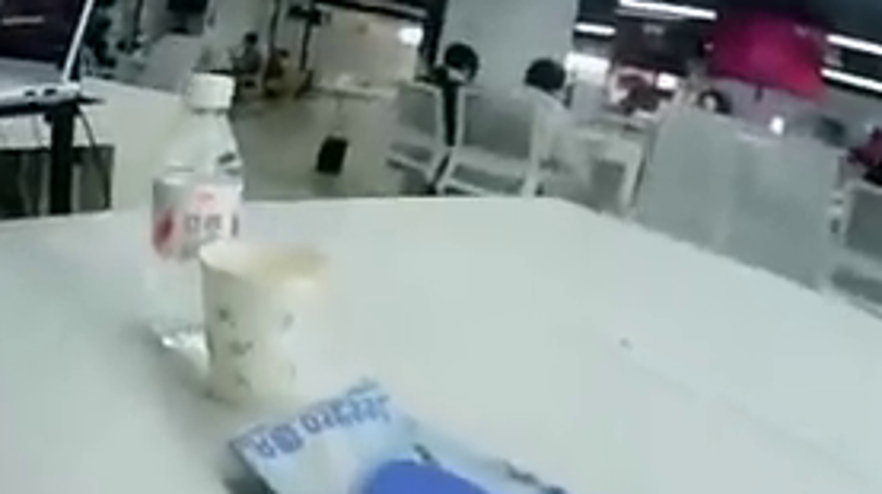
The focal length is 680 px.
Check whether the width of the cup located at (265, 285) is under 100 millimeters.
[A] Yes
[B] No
A
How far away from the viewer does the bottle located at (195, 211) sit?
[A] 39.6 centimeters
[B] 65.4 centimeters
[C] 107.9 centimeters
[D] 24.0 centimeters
A
